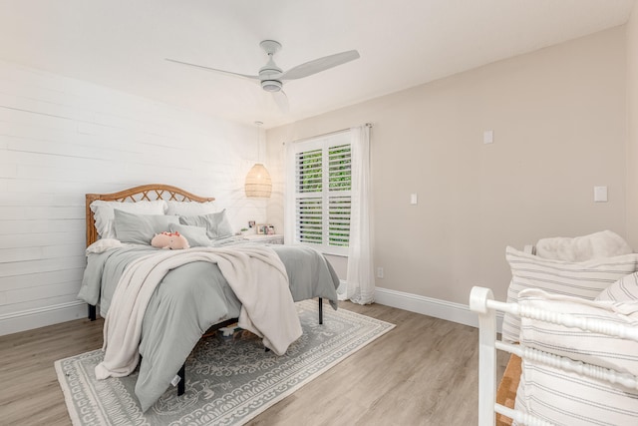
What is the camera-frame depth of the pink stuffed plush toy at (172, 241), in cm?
294.1
